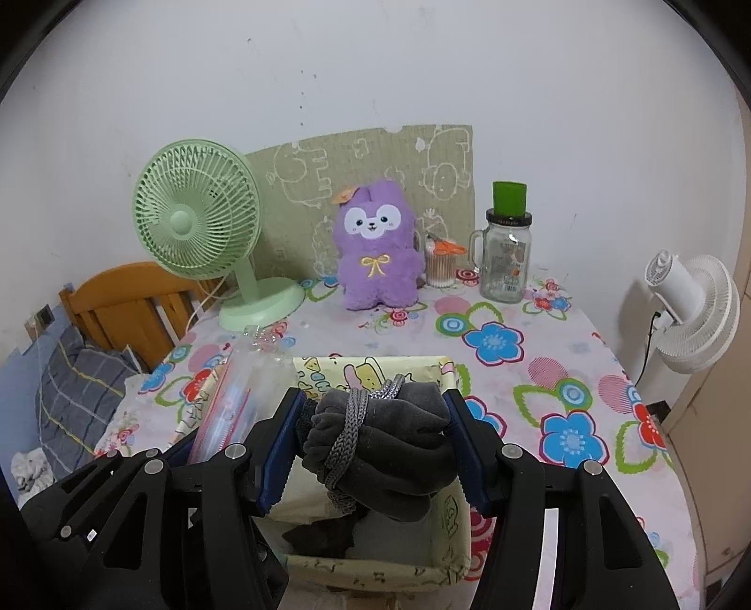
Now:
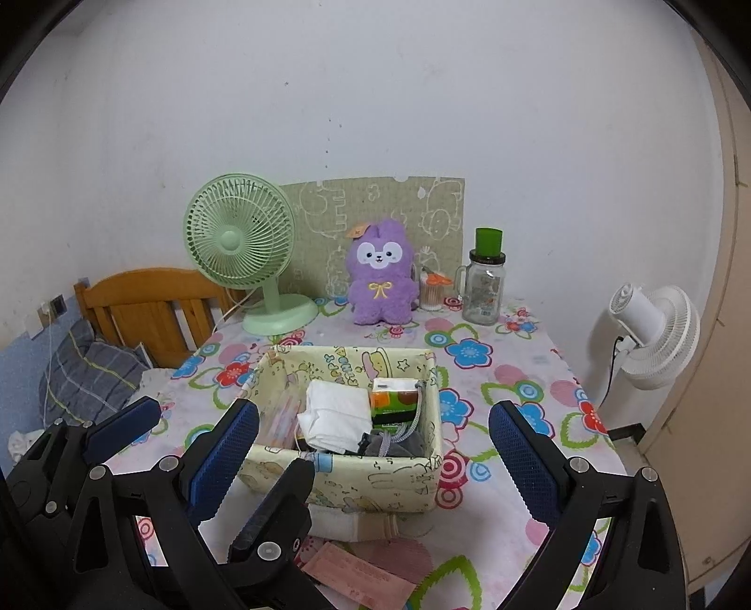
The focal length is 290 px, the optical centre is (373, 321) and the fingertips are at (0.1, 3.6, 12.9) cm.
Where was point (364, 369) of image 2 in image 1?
[349, 387]
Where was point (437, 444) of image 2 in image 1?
[462, 542]
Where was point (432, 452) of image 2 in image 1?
[452, 553]
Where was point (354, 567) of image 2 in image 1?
out of view
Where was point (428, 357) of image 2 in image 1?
[444, 370]
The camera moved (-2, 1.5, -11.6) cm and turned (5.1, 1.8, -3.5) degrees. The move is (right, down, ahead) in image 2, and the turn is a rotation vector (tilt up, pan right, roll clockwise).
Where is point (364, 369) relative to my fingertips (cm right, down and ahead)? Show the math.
Same point in image 1: (349, 387)
Lens distortion: small
With the camera's turn undone = (349, 387) rotated by (-5.1, -1.8, 3.5) degrees = (334, 413)
Shift in y = 413 - 369 = 44 px
Pixels from centre = 413 - 321 = 92 px
Depth = (focal length · move down - pixels from centre · move ahead) / shift = (290 · 1.5 - 92 · (-11.6)) / 44 = (435 - (-1067.2)) / 44 = 1502.2 / 44 = 34.1 cm
Right of the camera = (x - centre x) · depth / focal length = (364 - 373) · 34.1 / 290 = -1.1 cm
Down from the camera = (y - centre y) · depth / focal length = (369 - 321) · 34.1 / 290 = 5.6 cm
From the fingertips = (right, down, depth) - fingertips = (-1.1, 5.6, 34.1) - (0.1, 3.6, 12.9) = (-1.2, 2.0, 21.2) cm
Between the fingers? no
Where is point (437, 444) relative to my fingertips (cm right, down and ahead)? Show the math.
Same point in image 1: (462, 542)
Lens distortion: too large to triangulate
Depth by eye ≈ 20.6 cm
Right of the camera ≈ 5.0 cm
Down from the camera ≈ 9.5 cm
From the fingertips = (right, down, depth) - fingertips = (5.0, 9.5, 20.6) - (0.1, 3.6, 12.9) = (4.9, 5.9, 7.7) cm
Between the fingers? no
